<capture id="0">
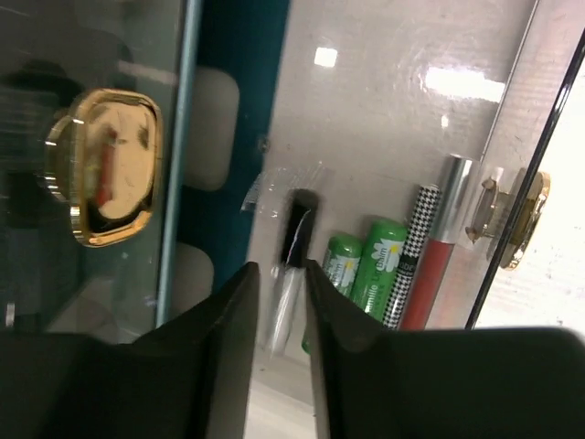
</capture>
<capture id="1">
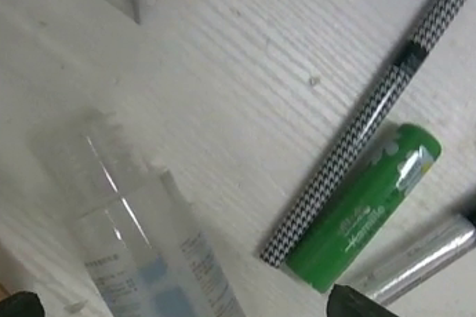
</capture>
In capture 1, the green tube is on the right.
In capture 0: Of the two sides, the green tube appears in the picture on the right.
